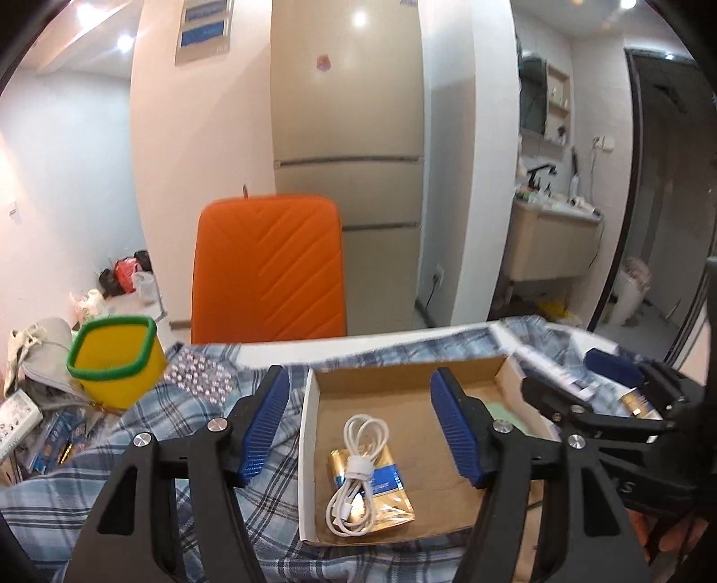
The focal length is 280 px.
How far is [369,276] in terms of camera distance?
1.057m

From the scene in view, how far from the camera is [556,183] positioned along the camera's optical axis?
4.733 feet

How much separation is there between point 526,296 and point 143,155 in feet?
9.187

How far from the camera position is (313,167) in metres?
0.818

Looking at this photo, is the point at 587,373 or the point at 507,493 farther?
the point at 587,373

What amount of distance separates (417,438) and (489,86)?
4.068ft

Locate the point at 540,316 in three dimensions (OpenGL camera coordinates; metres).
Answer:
(1.335, -0.127, -1.682)

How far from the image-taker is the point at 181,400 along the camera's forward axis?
0.825 feet

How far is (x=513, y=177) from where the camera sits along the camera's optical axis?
0.996 meters

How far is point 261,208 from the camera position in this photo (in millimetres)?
507

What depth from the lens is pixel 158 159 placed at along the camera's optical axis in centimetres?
105.8

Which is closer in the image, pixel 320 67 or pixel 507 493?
pixel 507 493

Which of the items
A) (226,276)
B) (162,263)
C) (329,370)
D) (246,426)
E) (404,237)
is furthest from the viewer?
(162,263)

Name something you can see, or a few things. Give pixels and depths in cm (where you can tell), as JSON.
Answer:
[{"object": "open cardboard box", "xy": [403, 381], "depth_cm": 30.3}, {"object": "coiled white cable", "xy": [359, 476]}, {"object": "blue plaid shirt", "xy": [88, 473]}]

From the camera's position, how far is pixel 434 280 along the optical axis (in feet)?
4.875

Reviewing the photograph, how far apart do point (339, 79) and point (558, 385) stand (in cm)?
95.8

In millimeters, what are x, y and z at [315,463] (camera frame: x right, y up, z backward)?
(-40, -157, -229)

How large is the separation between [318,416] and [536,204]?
130.3cm
